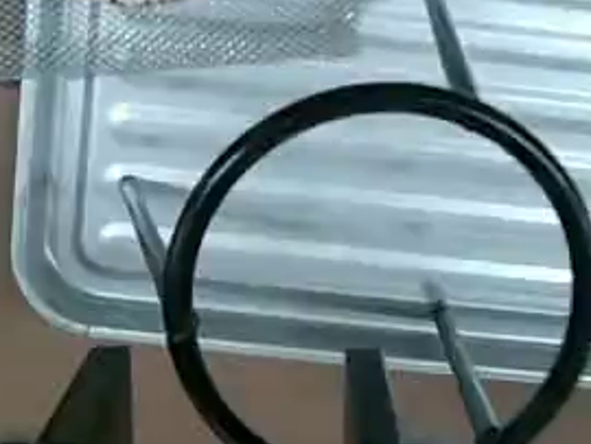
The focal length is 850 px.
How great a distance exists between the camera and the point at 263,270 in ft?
0.949

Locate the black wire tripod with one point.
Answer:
(548, 182)

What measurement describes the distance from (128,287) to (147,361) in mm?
29

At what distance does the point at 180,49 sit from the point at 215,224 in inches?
2.33

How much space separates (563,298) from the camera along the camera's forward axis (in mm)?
295

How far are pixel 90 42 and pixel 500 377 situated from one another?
0.173 m

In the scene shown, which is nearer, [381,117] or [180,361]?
[180,361]

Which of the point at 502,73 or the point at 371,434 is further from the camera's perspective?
the point at 502,73

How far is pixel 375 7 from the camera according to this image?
266 millimetres

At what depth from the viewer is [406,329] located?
0.294m

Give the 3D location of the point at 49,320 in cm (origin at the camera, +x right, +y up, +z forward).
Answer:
(-8.0, -3.1, 28.1)

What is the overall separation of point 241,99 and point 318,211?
0.045 metres

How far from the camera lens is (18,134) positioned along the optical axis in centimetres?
26.5

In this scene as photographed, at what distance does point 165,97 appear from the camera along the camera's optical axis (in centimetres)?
27.3

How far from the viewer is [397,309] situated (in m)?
0.294

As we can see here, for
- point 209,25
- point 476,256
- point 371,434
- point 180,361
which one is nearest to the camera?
point 371,434

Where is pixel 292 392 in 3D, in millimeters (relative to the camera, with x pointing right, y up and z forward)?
(-1, -59, 305)

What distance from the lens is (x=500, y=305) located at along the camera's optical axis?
295 mm
